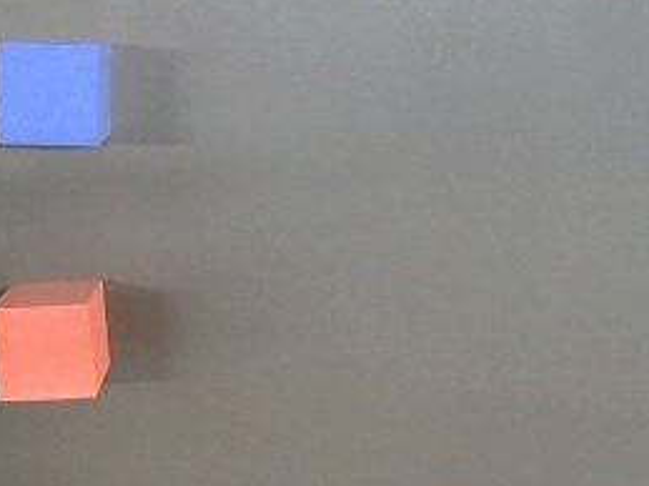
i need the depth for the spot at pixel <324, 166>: 63.4 cm
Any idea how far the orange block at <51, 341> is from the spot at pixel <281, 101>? 21.0 cm
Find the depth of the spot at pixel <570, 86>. 63.2 cm
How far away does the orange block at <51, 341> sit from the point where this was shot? 59.5 cm
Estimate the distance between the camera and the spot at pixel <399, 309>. 66.0 cm
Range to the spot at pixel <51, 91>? 54.9 cm
